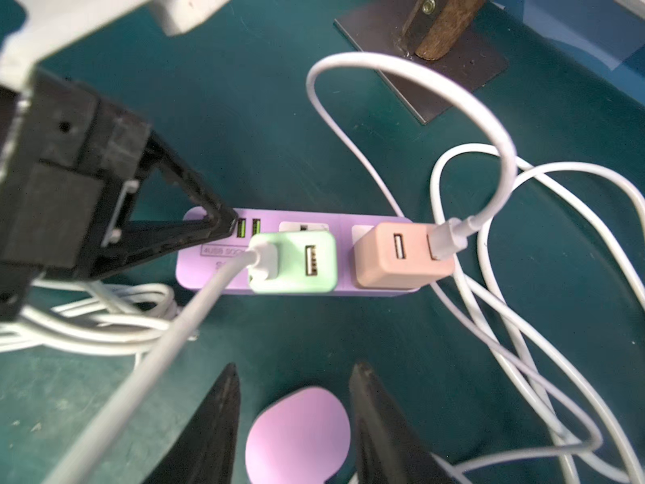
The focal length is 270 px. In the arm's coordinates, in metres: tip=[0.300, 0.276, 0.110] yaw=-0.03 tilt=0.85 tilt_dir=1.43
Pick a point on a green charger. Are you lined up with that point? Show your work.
Green charger: pixel (293, 261)
Spot straight below the gripper: (279, 363)
Gap right in the picture ~ -0.002 m
Gap up in the picture ~ 0.045 m
Picture right, in the arm's axes = (cos(yaw), sin(yaw)) = (cos(-0.03), sin(-0.03)) = (1.000, -0.030)
Picture up, in the arm's axes = (-sin(yaw), cos(yaw)) = (0.030, 1.000)
Move = gap right * picture right + gap up * picture up = -0.002 * (1.000, -0.030) + 0.045 * (0.030, 1.000) = (-0.001, 0.045) m
Goal = tip + move = (0.300, 0.276) + (-0.001, 0.045) = (0.299, 0.321) m
Distance to move = sqrt((-0.001)**2 + 0.045**2) = 0.045 m
Lined up (within 0.02 m)? 0.045 >= 0.02, so no
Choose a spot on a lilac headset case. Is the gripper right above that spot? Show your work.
Lilac headset case: pixel (297, 436)
Spot straight below the gripper: (279, 363)
Gap right in the picture ~ 0.009 m
Gap up in the picture ~ -0.034 m
Picture right, in the arm's axes = (cos(yaw), sin(yaw)) = (cos(-0.03), sin(-0.03)) = (1.000, -0.030)
Picture up, in the arm's axes = (-sin(yaw), cos(yaw)) = (0.030, 1.000)
Move = gap right * picture right + gap up * picture up = 0.009 * (1.000, -0.030) + (-0.034) * (0.030, 1.000) = (0.008, -0.034) m
Goal = tip + move = (0.300, 0.276) + (0.008, -0.034) = (0.308, 0.242) m
Distance to move = sqrt(0.008**2 + (-0.034)**2) = 0.035 m
Lined up (within 0.02 m)? 0.035 >= 0.02, so no
